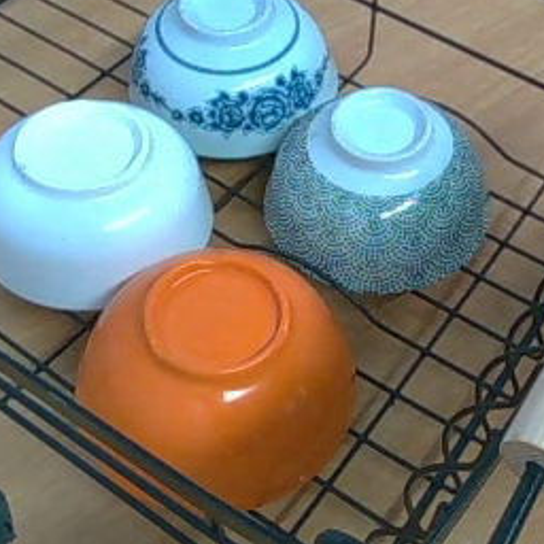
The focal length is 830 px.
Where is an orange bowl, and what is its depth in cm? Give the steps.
Position in the image: (219, 362)
Edges: (121, 292), (342, 444)
Size in the image = sqrt((342 - 121)^2 + (444 - 292)^2) = 268 px
Physical size ≈ 11.0 cm
Distance = focal length * physical size / size in the image = 830 * 11.0 / 268 = 34.1 cm
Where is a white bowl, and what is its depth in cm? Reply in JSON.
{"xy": [92, 192], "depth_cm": 36.0}
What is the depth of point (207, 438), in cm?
30.6
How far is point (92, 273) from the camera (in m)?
0.36
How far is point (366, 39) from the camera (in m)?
0.55
